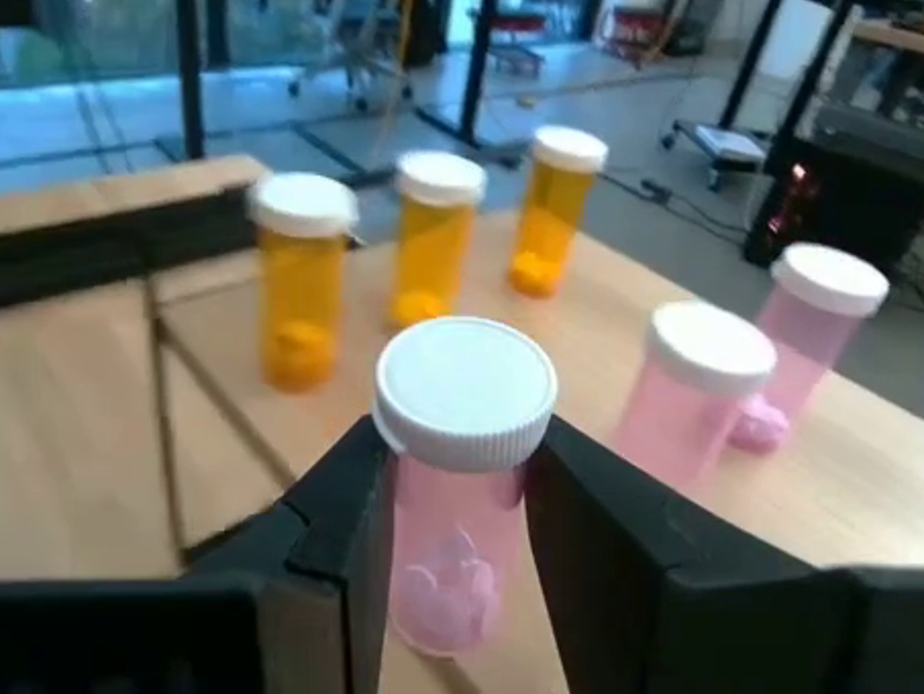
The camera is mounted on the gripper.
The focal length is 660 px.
### For a person standing opposite the camera and facing it, which side of the white cap @ (466, 386) is the pink medicine bottle @ (829, 294) on from their point of view, right or left?
Left

### If a fog effect that thickens with distance were added to this image, which of the white cap @ (466, 386) or the pink medicine bottle @ (829, 294) would stay more clearly visible?
The white cap

### Which side of the image centre is crowded by the pink medicine bottle @ (829, 294), right or left?
Right

